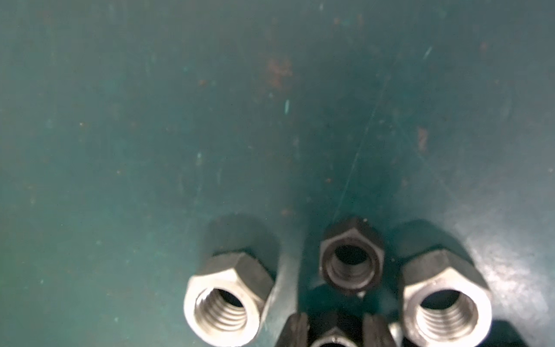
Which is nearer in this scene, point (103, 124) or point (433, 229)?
point (433, 229)

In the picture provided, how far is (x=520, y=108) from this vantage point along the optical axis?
0.07m

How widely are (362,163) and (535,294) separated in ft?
0.21

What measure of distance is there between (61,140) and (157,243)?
44 mm

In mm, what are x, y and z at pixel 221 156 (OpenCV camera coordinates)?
(-16, -5, 94)

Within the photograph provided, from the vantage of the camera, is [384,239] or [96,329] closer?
[384,239]

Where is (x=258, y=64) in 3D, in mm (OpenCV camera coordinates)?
(-5, -29, 84)

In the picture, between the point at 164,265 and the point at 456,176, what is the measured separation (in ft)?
0.33

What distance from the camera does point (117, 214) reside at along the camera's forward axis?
109 mm

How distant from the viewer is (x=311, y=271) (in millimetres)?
95

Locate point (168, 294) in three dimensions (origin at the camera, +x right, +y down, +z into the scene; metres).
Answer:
(-0.038, 0.040, 0.112)

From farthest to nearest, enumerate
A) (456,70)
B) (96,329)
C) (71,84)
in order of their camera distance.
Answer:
1. (96,329)
2. (71,84)
3. (456,70)

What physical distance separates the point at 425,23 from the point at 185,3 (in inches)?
2.59

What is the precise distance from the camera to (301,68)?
0.265 feet

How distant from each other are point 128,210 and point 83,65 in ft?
0.14

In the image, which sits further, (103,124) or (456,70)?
(103,124)

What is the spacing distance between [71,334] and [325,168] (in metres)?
0.12

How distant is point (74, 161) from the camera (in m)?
0.11

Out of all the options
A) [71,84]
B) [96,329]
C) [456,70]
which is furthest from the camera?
[96,329]

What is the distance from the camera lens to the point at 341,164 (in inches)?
3.30

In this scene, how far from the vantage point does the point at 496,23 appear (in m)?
0.07

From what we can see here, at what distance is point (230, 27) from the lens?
0.08 metres

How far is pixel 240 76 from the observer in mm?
86
